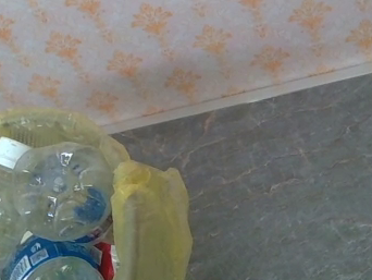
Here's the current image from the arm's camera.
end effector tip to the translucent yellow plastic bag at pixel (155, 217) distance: 0.163 m.
